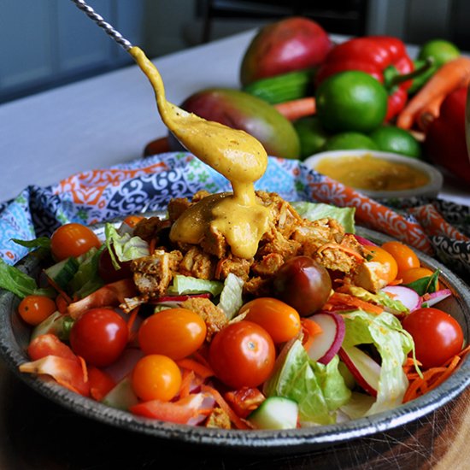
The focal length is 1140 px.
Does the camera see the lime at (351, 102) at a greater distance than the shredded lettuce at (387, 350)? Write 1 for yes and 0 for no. 1
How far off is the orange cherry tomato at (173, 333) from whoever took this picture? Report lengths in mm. 562
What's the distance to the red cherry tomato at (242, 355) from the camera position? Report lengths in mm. 552
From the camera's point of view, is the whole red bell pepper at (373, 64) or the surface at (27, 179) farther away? whole red bell pepper at (373, 64)
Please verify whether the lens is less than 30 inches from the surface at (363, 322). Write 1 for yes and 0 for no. 1
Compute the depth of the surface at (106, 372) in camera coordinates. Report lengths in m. 0.579
